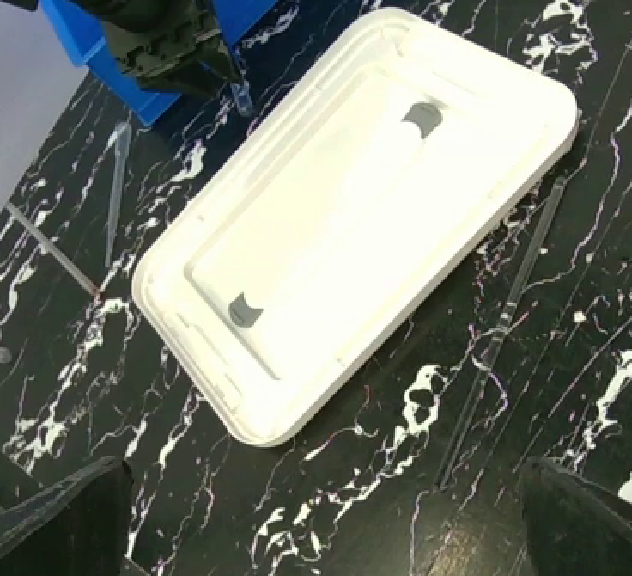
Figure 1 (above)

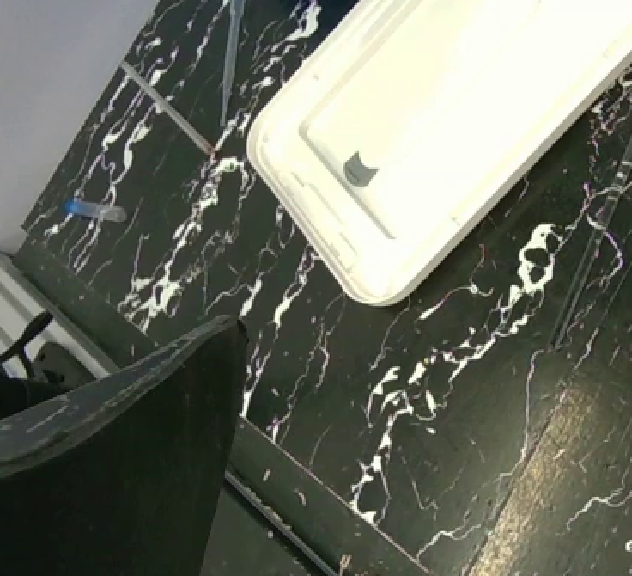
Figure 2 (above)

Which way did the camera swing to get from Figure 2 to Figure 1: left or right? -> right
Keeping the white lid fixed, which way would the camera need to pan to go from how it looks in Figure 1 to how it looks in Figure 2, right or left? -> left
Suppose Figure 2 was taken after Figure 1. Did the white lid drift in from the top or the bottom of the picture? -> the bottom
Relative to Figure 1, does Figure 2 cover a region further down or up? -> down
